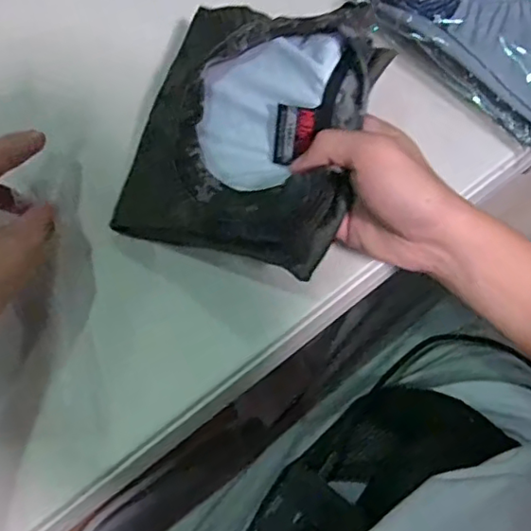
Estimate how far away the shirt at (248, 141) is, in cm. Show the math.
Opposite edges: (361, 3), (288, 272)
Real span ~ 18.0 cm
Span in the image = sqrt((361 - 288)**2 + (272 - 3)**2) = 279 px
Focal length ~ 590 px
Depth = focal length * real span / span in the image = 590 * 18.0 / 279 = 38.1 cm
